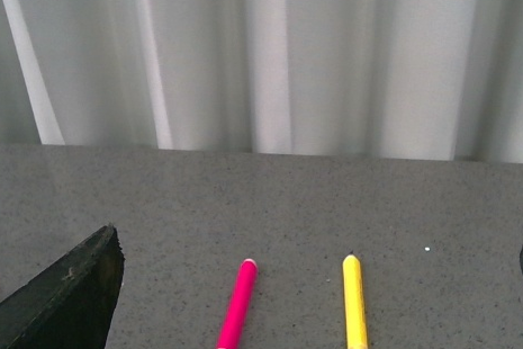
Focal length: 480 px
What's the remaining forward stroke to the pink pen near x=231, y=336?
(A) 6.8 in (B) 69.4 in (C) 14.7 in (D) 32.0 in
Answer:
A
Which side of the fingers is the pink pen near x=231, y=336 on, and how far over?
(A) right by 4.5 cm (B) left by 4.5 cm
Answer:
B
